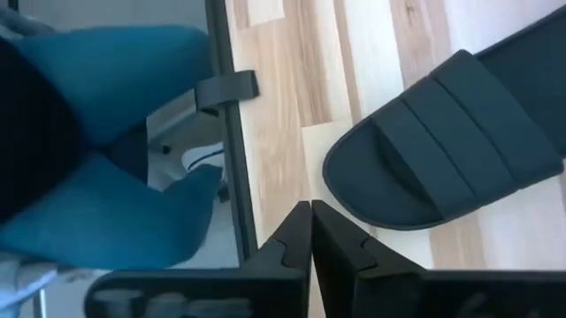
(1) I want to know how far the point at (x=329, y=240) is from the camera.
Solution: 7.7 cm or so.
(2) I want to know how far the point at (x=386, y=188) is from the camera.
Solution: 19.5 cm or so.
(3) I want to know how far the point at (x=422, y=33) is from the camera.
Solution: 22.6 cm or so.
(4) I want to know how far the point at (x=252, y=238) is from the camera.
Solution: 26.0 cm or so.
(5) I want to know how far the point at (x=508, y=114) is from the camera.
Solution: 15.4 cm or so.
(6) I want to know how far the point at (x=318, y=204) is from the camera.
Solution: 10.2 cm or so.
